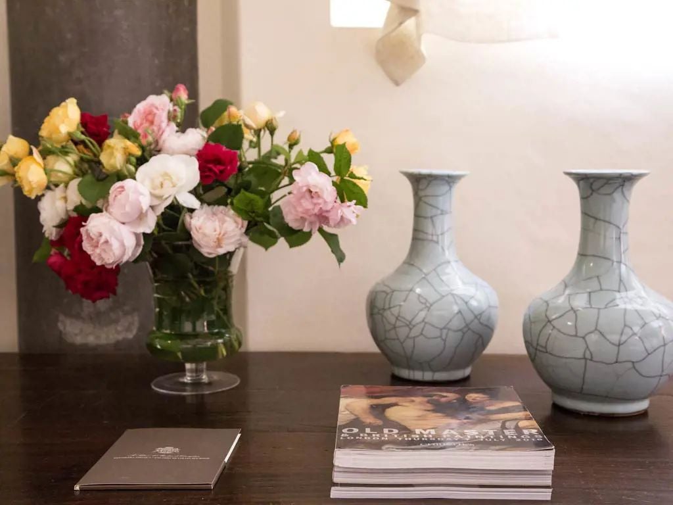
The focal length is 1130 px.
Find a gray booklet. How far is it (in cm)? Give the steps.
Location: (162, 459)
Opposite edges: (75, 485), (234, 446)
Size in the image = sqrt((234 - 75)^2 + (485 - 446)^2) = 164 px
Real size: about 17.8 cm
Distance = focal length * real size / size in the image = 1130 * 17.8 / 164 = 122.6 cm
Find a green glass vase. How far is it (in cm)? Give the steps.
Location: (194, 320)
Opposite edges: (193, 260), (193, 393)
Size in the image = 393 - 260 = 133 px
Real size: about 17.2 cm
Distance = focal length * real size / size in the image = 1130 * 17.2 / 133 = 146.1 cm
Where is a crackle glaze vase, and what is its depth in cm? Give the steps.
Location: (431, 293)
Opposite edges: (431, 381), (433, 172)
Size in the image = sqrt((433 - 431)^2 + (381 - 172)^2) = 209 px
Real size: about 27.5 cm
Distance = focal length * real size / size in the image = 1130 * 27.5 / 209 = 148.7 cm
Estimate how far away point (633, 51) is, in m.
1.653
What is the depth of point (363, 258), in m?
1.707
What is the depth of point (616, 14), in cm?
165.1
